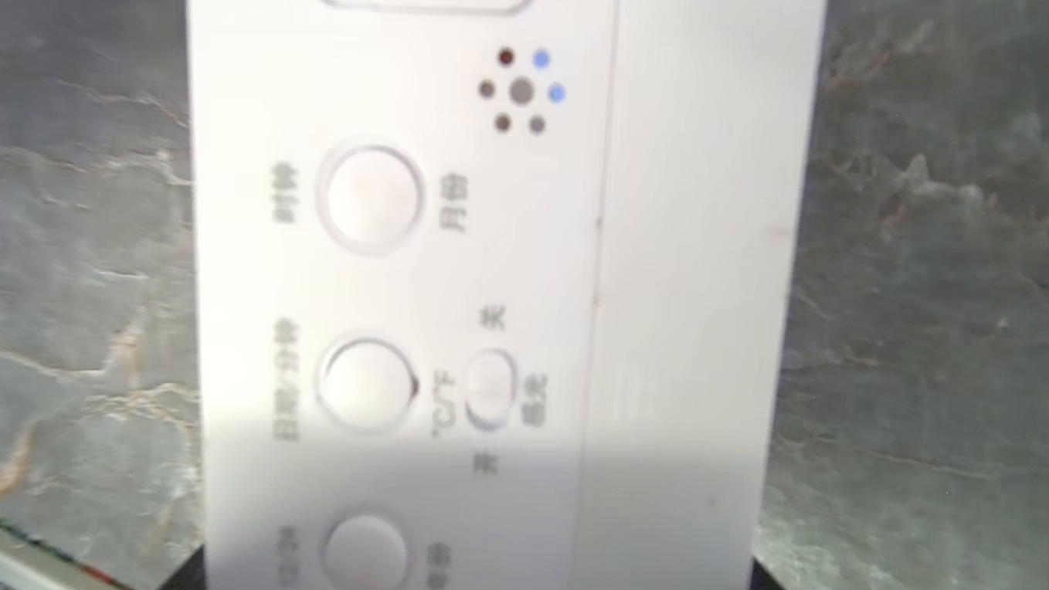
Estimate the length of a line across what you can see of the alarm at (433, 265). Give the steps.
Real size ~ 7.5 cm
Edge pixels: (196, 265), (792, 265)
Size in pixels = 792 - 196 = 596 px
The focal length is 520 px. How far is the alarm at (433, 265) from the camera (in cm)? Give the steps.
Distance = focal length * real size / size in pixels = 520 * 7.5 / 596 = 6.5 cm
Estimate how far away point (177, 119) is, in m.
0.179
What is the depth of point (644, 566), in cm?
7.1
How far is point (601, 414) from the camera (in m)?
0.068
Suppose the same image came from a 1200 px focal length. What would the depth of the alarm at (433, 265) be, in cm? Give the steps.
Distance = focal length * real size / size in pixels = 1200 * 7.5 / 596 = 15.1 cm
